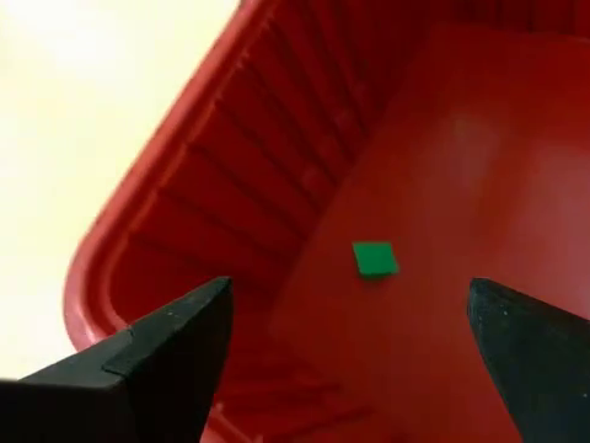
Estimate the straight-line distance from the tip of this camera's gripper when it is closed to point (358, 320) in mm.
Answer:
256

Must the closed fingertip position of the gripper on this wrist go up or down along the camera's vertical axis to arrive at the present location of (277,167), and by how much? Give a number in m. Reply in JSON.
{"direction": "up", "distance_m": 0.063}

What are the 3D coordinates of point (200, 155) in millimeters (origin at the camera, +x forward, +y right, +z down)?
(259, -60, -42)

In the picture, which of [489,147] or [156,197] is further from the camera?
[489,147]

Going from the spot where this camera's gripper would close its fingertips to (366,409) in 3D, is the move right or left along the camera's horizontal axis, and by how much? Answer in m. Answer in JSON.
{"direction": "right", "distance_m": 0.042}

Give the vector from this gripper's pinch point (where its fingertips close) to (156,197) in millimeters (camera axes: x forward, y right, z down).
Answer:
(137, -99, -35)

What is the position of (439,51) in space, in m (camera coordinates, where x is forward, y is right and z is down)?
(0.409, 0.152, -0.178)

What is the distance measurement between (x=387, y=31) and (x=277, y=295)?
0.881 feet

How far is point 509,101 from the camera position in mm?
364

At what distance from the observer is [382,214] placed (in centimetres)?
37.7

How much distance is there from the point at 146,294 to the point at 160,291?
0.037ft

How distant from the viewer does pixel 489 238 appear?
33.2cm

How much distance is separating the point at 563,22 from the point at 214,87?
12.84 inches

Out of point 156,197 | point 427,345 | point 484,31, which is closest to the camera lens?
point 156,197

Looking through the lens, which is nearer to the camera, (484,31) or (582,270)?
(582,270)

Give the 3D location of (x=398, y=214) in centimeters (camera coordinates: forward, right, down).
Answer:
(37.1, 9.8, -0.6)

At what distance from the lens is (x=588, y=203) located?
12.22 inches

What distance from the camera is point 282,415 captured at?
23.2 centimetres

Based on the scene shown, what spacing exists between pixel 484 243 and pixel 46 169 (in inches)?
23.10

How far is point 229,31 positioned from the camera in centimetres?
25.7

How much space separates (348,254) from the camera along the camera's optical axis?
14.84 inches

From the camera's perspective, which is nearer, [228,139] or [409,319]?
[228,139]

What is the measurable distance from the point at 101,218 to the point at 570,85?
39.7cm

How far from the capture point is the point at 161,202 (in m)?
0.25

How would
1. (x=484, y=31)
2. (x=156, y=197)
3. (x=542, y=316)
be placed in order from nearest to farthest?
(x=542, y=316) → (x=156, y=197) → (x=484, y=31)

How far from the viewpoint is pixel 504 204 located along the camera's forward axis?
1.102ft

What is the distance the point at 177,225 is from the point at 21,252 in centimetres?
39.7
